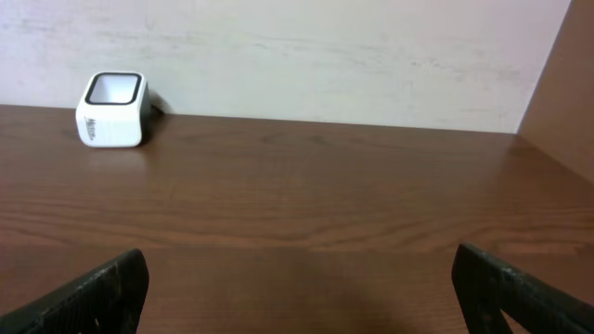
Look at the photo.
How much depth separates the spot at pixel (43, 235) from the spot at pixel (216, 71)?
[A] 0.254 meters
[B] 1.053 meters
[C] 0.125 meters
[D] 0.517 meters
A
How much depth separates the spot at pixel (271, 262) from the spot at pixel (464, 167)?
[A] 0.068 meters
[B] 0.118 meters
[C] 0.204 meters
C
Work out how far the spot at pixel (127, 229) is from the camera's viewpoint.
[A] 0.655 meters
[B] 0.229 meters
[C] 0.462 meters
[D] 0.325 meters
D
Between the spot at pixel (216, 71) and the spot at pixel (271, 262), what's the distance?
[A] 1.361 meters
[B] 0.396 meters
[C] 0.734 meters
B
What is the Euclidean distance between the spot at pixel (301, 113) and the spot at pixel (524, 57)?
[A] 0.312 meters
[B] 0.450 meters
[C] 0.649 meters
B
